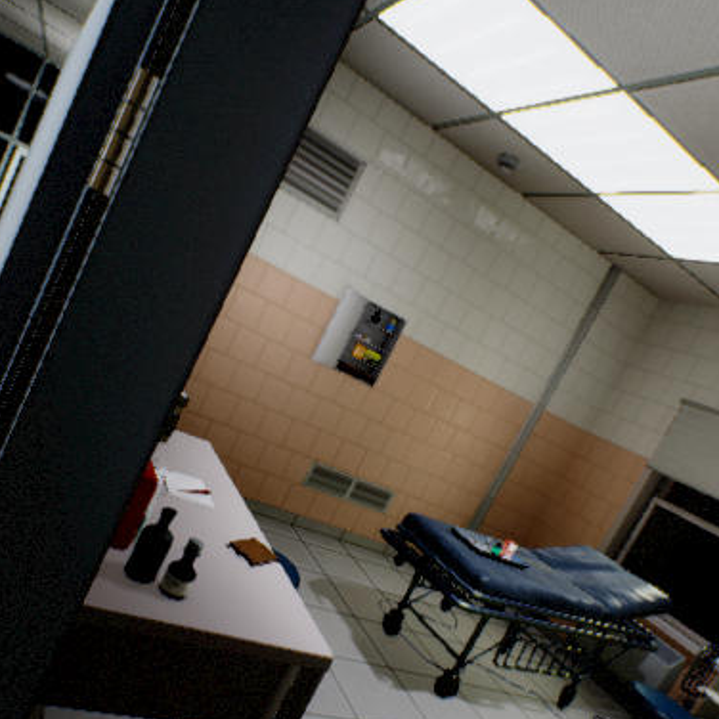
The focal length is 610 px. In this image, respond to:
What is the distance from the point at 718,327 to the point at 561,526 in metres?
2.24

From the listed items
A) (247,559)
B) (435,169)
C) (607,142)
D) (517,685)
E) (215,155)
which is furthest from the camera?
(435,169)

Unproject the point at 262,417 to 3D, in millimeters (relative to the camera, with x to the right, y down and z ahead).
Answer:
(-773, 472, 4759)

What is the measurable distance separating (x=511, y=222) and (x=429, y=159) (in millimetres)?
945

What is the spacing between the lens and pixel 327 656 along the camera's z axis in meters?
1.54

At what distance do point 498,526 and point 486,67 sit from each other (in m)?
4.19

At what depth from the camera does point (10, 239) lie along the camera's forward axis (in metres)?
0.99

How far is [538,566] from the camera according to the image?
13.7ft

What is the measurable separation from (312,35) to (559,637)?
5773mm

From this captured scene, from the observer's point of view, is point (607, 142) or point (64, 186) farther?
point (607, 142)

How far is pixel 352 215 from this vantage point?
470cm

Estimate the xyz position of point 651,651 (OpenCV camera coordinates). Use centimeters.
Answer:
(203, 206, 434)

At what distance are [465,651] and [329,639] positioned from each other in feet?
2.57

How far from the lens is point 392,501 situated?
5495 mm

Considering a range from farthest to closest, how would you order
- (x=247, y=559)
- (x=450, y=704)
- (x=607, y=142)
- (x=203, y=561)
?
(x=607, y=142)
(x=450, y=704)
(x=247, y=559)
(x=203, y=561)

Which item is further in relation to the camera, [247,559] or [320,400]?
[320,400]

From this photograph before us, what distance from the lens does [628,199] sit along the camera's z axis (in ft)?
14.4

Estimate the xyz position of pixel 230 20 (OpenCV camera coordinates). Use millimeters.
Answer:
(-181, -463, 866)

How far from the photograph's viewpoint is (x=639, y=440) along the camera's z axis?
5759mm

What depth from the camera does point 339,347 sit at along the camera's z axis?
15.2 ft

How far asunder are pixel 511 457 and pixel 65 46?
7.24 meters

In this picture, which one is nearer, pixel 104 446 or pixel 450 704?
pixel 104 446

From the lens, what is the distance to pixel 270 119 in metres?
0.92
